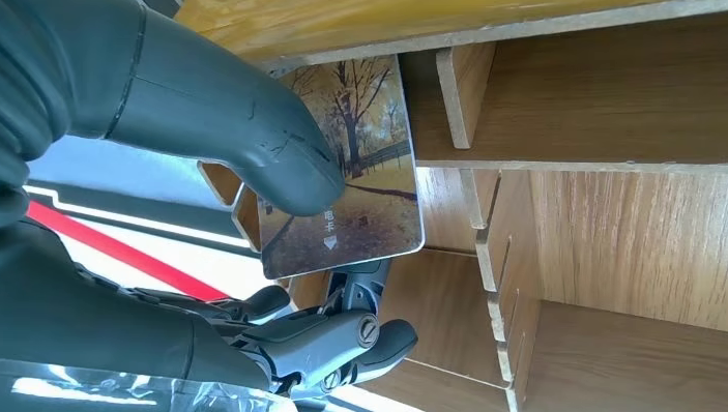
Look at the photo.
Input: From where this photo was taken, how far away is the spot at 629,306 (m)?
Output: Around 0.192 meters.
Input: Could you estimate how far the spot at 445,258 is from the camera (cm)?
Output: Roughly 21.4 centimeters from the viewpoint.
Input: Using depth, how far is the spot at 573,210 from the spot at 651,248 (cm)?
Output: Roughly 3.1 centimeters in a straight line.
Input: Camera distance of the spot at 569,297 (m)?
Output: Maybe 0.203 meters.
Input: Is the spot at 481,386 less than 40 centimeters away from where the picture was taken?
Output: Yes
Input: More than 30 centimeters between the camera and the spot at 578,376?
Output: No
